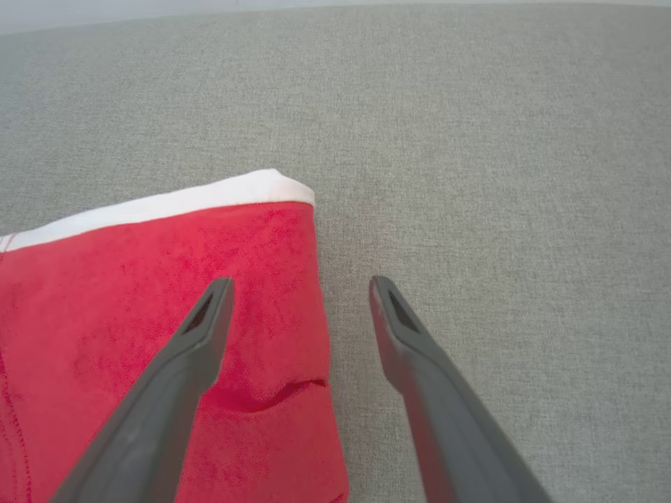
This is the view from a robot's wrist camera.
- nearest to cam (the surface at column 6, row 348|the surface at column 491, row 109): the surface at column 6, row 348
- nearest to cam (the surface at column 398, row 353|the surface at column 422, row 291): the surface at column 398, row 353
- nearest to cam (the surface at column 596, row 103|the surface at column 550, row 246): the surface at column 550, row 246
